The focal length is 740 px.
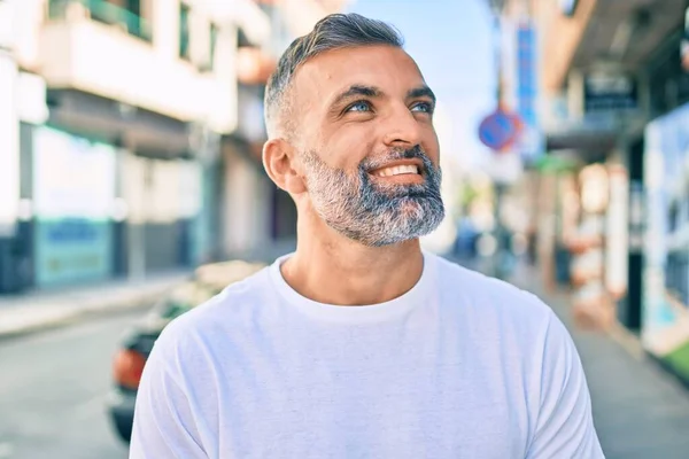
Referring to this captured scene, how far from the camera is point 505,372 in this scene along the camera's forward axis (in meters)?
1.61

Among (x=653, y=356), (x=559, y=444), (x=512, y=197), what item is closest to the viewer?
(x=559, y=444)

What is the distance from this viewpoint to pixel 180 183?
25000 millimetres

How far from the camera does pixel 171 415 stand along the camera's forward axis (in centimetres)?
154

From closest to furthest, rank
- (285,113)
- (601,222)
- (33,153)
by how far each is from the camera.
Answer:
1. (285,113)
2. (601,222)
3. (33,153)

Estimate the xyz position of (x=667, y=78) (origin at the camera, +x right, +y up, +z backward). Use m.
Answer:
(3.81, 1.78, -8.67)

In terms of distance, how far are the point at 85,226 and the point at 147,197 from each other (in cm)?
356

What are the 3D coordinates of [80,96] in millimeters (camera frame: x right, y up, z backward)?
(-6204, 3122, -17344)

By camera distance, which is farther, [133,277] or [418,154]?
[133,277]

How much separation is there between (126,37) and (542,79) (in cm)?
982

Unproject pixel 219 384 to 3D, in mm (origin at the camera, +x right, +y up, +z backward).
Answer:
(-262, -327, -1547)

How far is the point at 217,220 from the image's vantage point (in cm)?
2759

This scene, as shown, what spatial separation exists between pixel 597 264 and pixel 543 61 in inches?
236

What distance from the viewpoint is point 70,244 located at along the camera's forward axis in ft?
60.3

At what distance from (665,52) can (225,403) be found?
8656 millimetres

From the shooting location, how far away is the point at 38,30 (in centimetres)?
1587

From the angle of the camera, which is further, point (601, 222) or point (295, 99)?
point (601, 222)

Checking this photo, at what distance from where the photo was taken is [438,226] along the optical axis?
1737 millimetres

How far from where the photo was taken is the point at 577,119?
10461mm

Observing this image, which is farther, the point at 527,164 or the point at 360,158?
the point at 527,164

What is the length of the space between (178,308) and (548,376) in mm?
4238

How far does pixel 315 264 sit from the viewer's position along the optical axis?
1.80 m

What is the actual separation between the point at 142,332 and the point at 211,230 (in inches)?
864
